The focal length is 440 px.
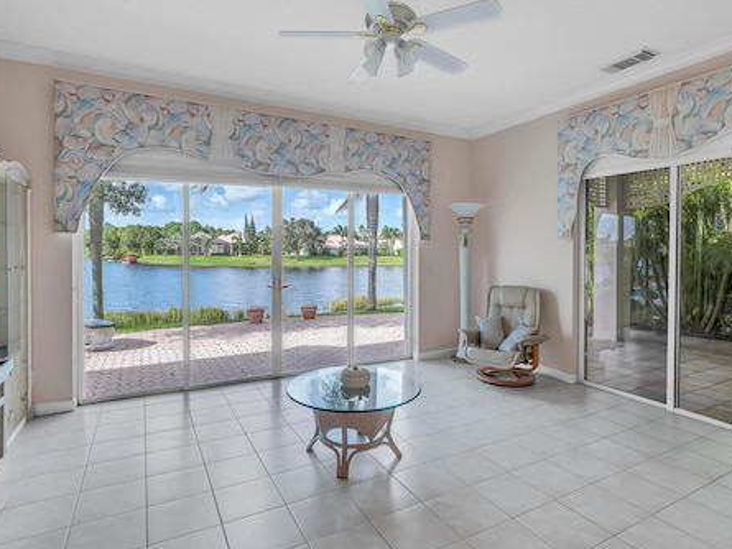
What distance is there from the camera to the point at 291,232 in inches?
185

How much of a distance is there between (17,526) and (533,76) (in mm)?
4609

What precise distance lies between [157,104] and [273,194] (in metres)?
1.31

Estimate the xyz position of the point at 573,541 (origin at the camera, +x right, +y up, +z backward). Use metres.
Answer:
(0.96, -1.23, -2.06)

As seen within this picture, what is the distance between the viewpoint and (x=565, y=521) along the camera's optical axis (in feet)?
7.24

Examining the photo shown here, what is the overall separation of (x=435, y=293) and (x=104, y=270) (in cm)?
354

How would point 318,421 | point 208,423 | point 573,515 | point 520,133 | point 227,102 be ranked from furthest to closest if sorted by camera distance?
point 520,133, point 227,102, point 208,423, point 318,421, point 573,515

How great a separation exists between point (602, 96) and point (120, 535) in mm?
4757

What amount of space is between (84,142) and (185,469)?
2.68 meters

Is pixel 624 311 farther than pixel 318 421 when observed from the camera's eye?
Yes

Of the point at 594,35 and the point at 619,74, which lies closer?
the point at 594,35

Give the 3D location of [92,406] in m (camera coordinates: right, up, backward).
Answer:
(-2.32, -1.12, -3.81)

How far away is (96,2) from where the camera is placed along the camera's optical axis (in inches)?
105

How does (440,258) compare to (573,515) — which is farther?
(440,258)

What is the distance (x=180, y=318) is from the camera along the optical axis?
4320mm

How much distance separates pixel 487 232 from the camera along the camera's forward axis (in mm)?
5330

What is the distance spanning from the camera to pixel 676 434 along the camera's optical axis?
319cm

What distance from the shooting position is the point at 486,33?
3008 millimetres

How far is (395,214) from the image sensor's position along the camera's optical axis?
5302mm

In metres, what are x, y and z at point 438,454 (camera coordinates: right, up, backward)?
(0.48, -1.18, -2.92)

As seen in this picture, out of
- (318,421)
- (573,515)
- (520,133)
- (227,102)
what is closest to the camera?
(573,515)

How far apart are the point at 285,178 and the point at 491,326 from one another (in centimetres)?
266

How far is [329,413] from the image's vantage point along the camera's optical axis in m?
2.75
